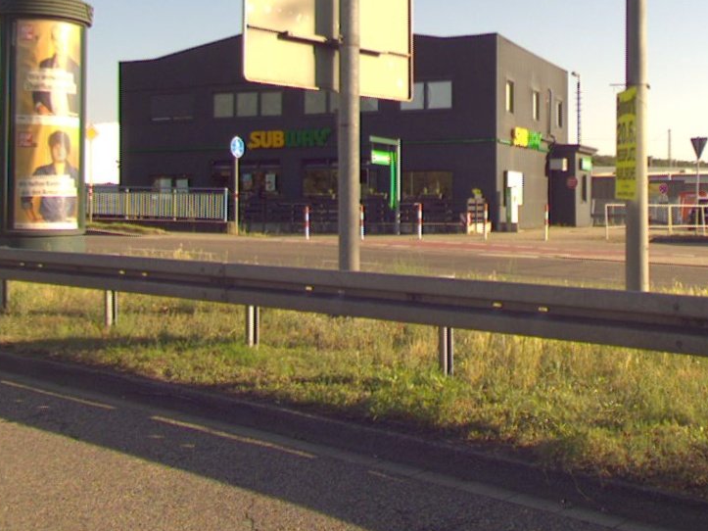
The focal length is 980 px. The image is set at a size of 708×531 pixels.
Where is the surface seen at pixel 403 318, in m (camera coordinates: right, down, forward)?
(0.33, 0.32, 6.21)

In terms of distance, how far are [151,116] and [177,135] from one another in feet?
5.65

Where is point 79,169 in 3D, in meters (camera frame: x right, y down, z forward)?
(-4.67, -1.62, 17.16)

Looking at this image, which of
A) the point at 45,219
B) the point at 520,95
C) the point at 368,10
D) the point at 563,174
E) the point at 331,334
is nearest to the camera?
the point at 331,334

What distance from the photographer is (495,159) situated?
1431 inches

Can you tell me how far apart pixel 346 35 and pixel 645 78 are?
3407 mm

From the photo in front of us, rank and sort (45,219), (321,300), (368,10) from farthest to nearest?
(45,219), (368,10), (321,300)

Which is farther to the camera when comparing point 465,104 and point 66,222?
point 465,104

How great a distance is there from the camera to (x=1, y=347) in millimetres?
8720

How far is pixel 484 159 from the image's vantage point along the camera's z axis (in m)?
36.5

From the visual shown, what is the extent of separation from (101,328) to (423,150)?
95.8 feet

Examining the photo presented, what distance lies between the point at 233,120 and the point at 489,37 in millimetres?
11845

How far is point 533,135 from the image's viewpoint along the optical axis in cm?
3994

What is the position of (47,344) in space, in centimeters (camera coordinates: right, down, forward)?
(-258, 63, 867)

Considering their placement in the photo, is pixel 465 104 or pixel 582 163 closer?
pixel 465 104

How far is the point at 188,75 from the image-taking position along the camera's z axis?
42484mm

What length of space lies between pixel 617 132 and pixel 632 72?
54cm

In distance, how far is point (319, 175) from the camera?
150 ft

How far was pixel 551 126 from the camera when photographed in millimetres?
43444

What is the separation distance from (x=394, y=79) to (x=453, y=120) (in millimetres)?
26319

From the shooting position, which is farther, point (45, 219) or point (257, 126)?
point (257, 126)

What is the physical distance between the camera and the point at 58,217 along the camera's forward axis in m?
16.8

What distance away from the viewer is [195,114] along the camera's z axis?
42.5 meters
